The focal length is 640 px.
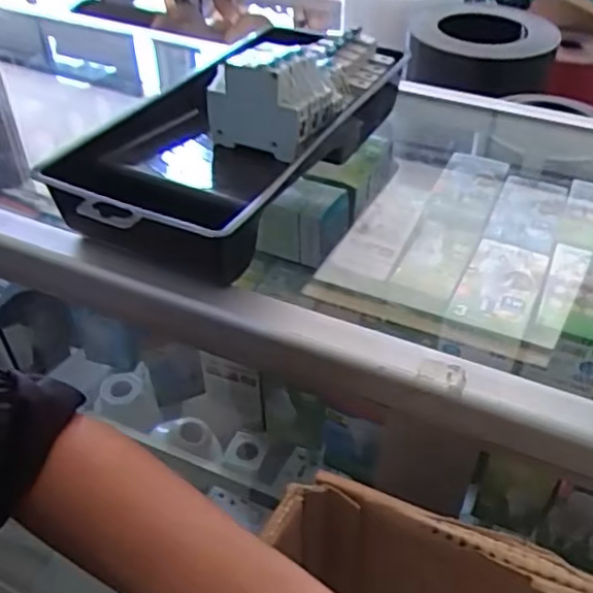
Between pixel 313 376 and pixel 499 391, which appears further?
pixel 313 376

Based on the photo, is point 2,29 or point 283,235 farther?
point 2,29

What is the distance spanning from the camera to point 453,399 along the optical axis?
0.36m

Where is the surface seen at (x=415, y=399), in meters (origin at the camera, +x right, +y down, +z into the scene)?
(0.069, 0.060, 0.369)

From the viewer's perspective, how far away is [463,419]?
14.38 inches

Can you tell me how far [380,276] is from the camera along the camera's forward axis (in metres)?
0.56

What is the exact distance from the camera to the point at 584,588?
0.31 metres

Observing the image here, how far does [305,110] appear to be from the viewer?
1.527 feet

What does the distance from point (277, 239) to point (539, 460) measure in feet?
1.20

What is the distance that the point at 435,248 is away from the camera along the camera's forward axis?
1.877 feet

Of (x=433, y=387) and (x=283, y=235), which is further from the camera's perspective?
(x=283, y=235)

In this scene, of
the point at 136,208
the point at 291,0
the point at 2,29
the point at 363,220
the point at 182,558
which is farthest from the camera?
the point at 291,0

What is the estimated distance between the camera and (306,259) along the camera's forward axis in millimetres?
641

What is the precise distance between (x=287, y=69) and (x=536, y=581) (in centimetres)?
36.2

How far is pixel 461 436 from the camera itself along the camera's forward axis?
0.38 meters

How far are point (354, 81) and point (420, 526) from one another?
385 mm

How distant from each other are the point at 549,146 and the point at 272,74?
347 mm

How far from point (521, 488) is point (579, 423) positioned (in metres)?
0.18

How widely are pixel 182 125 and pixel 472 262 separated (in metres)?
0.27

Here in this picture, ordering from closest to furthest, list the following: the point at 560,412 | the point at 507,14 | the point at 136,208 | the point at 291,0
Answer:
the point at 560,412 → the point at 136,208 → the point at 507,14 → the point at 291,0

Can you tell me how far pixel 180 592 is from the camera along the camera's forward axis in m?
0.28

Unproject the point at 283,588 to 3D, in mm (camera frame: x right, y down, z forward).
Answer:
(-5, 121, 263)

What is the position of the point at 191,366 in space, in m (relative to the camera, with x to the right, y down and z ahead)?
(-0.107, 0.071, 0.655)
